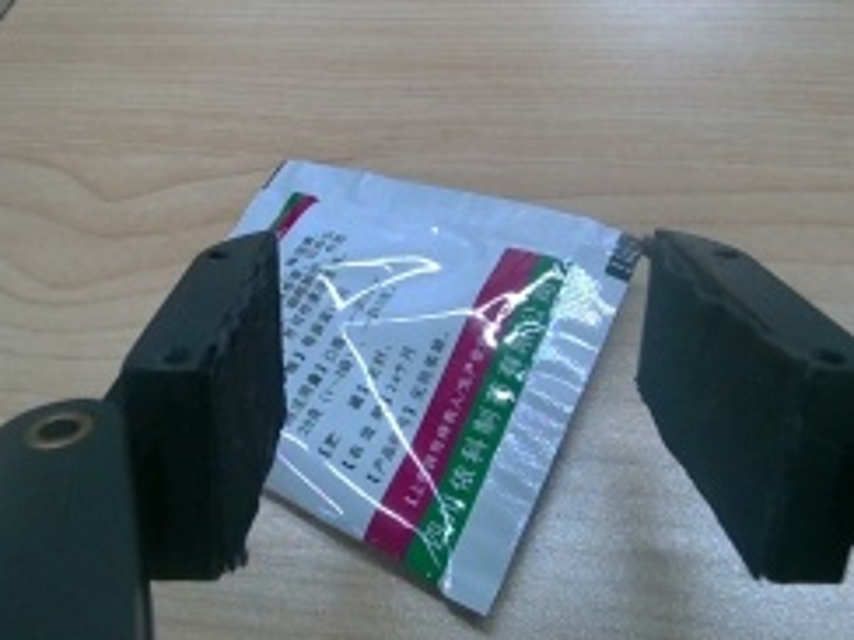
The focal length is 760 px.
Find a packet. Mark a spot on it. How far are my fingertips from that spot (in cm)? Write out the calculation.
Where the fingertips would meet: pixel (457, 288), depth: about 11.2 cm
Packet: pixel (453, 288), depth: about 14.2 cm
Ahead = object depth - fingertip depth = 14.2 - 11.2 = 3.0 cm
Right of the fingertips: about 0.2 cm
Down from the fingertips: about 0.2 cm
Distance = sqrt(ahead^2 + right^2 + down^2) = sqrt(3.0^2 + 0.2^2 + 0.2^2) = 3.0 cm
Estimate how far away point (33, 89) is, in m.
0.211
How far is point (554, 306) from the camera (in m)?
0.137
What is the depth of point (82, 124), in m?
0.200
